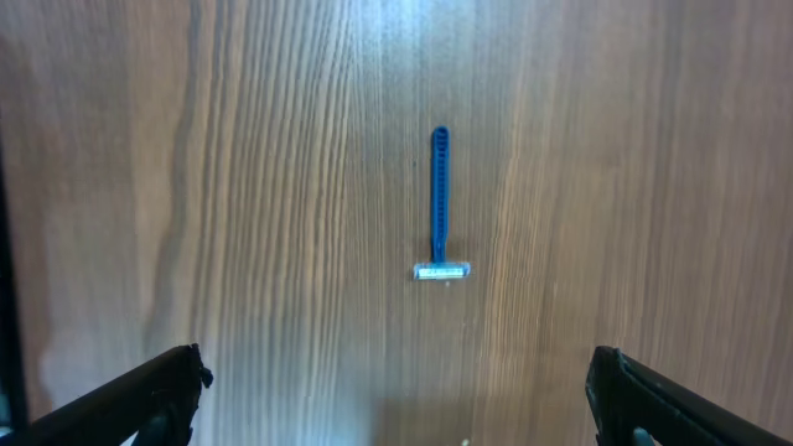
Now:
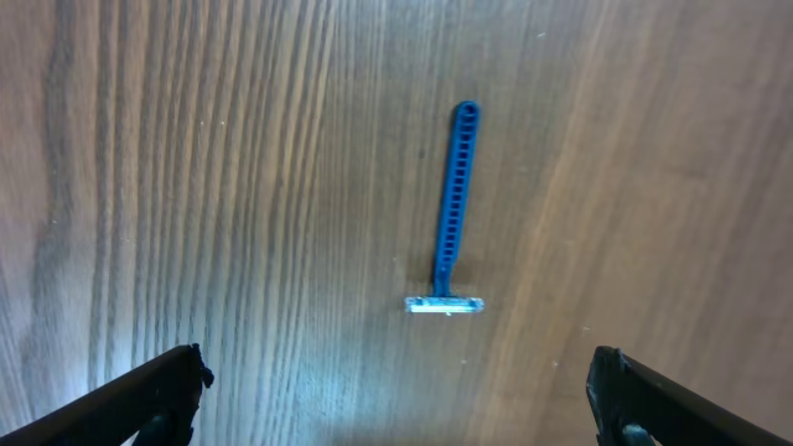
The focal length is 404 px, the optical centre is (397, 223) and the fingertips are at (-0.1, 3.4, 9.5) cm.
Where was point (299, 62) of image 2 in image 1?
[330, 112]
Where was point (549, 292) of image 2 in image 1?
[521, 261]
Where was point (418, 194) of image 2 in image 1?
[415, 193]
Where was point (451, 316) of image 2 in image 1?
[450, 286]
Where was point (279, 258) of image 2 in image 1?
[322, 246]
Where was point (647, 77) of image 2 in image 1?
[560, 101]
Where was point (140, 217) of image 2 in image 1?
[229, 221]
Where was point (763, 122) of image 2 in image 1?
[651, 123]
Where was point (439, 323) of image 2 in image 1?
[442, 292]
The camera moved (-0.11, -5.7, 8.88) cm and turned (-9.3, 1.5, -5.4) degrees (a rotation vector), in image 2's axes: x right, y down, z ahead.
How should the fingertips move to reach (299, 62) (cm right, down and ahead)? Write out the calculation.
In image 1: (330, 112)
Lens distortion: small
With the camera's turn undone = (330, 112) rotated by (9.3, -1.5, 5.4) degrees = (329, 30)
Shift in y = 30 − 62 = -32 px
Pixels from centre = 30 − 223 = -193 px
Depth = (focal length × move down − pixels from centre × move ahead) / shift = (404 × (-5.7) − (-193) × 8.88) / (-32) = (-2302.8 − (-1713.84)) / (-32) = -588.96 / (-32) = 18.4 cm
Right of the camera = (x − centre x) × depth / focal length = (299 − 397) × 18.4 / 404 = -4.5 cm
Down from the camera = (y − centre y) × depth / focal length = (62 − 223) × 18.4 / 404 = -7.3 cm
Offset = (right, down, depth) − fingertips = (-4.5, -7.3, 18.4) − (-0.1, 3.4, 9.5) = (-4.4, -10.7, 8.9) cm
If I closed now, would that point be between the fingertips? no
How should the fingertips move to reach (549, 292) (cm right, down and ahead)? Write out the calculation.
In image 1: (521, 261)
Lens distortion: small
With the camera's turn undone = (521, 261) rotated by (9.3, -1.5, 5.4) degrees = (508, 206)
Shift in y = 206 − 292 = -86 px
Pixels from centre = 206 − 223 = -17 px
Depth = (focal length × move down − pixels from centre × move ahead) / shift = (404 × (-5.7) − (-17) × 8.88) / (-86) = (-2302.8 − (-150.96)) / (-86) = -2151.84 / (-86) = 25.0 cm
Right of the camera = (x − centre x) × depth / focal length = (549 − 397) × 25.0 / 404 = 9.4 cm
Down from the camera = (y − centre y) × depth / focal length = (292 − 223) × 25.0 / 404 = 4.3 cm
Offset = (right, down, depth) − fingertips = (9.4, 4.3, 25.0) − (-0.1, 3.4, 9.5) = (9.5, 0.9, 15.5) cm
If I closed now, would that point be between the fingertips? no
